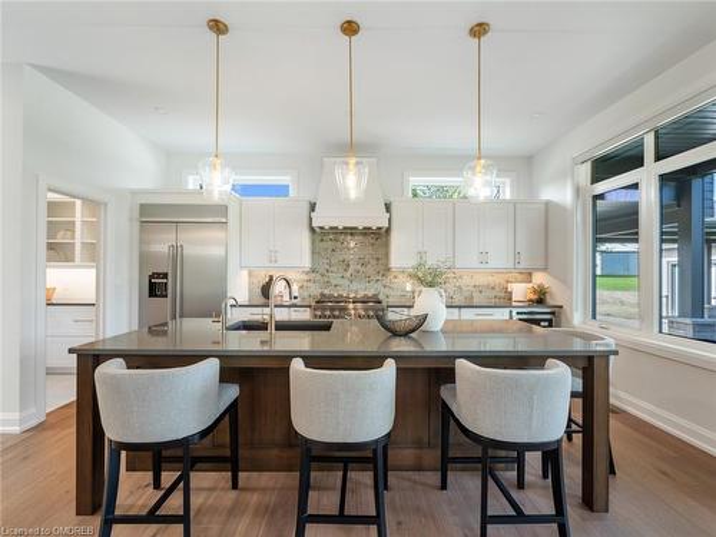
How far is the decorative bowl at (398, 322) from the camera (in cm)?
232.4
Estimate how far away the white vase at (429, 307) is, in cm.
254.3
